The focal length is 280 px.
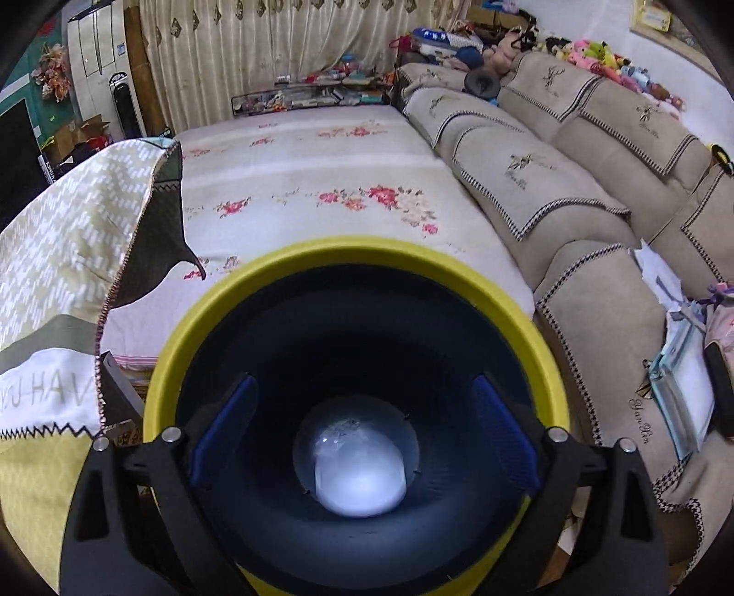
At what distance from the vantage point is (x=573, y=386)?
54.9 centimetres

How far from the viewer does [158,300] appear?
2.317ft

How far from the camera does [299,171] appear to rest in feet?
3.72

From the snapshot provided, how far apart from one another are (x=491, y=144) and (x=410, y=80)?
3.356 feet

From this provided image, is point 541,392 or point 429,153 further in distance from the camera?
point 429,153

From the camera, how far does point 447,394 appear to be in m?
0.20

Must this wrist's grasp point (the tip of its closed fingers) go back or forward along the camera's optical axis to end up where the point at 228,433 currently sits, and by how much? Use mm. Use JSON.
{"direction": "back", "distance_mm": 49}

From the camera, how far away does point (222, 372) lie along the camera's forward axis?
16.5 cm

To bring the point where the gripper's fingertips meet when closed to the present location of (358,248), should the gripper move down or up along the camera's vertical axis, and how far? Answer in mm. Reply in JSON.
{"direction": "up", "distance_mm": 71}

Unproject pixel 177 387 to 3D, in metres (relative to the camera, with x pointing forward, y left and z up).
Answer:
(0.129, 0.106, -0.049)

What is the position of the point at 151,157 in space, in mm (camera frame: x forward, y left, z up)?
(227, 249, 167)

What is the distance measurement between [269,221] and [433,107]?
3.456ft

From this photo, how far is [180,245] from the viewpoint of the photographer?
36.8 cm

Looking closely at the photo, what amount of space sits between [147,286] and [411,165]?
1176mm

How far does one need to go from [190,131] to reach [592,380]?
284.2 centimetres

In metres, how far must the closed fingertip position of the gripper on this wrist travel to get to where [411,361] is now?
0.09

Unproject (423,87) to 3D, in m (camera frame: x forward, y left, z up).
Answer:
(1.342, -0.364, 1.309)

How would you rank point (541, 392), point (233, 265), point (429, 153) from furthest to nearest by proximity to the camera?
point (429, 153), point (233, 265), point (541, 392)

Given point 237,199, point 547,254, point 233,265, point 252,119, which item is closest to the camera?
point 547,254

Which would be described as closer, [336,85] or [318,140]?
[318,140]

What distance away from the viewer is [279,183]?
1.08 meters

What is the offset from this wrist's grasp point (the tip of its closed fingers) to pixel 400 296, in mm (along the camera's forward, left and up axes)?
(65, -24, 40)

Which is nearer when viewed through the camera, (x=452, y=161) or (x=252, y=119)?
(x=452, y=161)

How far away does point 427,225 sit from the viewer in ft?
3.05

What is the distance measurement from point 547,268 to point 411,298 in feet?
2.24

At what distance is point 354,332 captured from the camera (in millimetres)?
205

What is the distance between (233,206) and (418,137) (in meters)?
1.12
